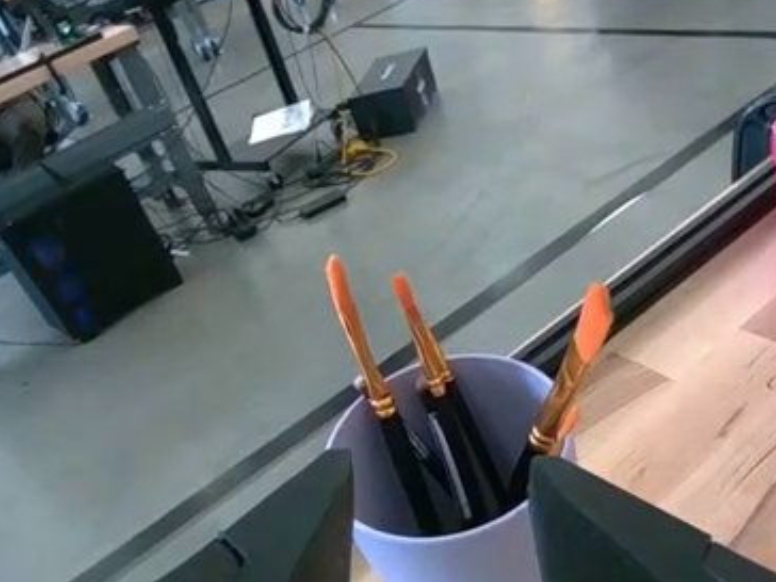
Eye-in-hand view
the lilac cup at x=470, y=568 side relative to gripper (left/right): right
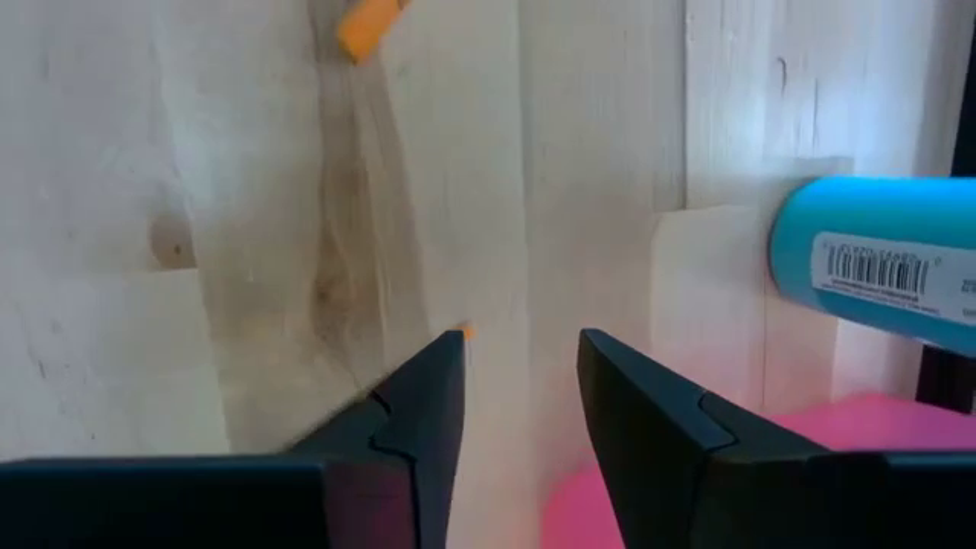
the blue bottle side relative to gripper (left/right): right
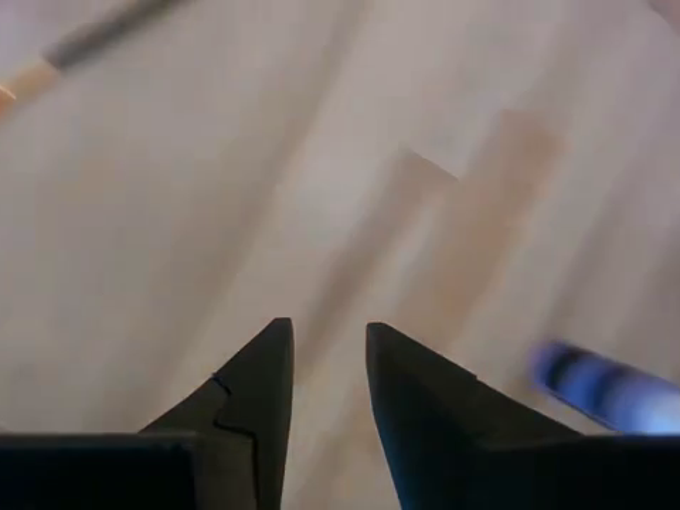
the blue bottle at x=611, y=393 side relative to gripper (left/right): right
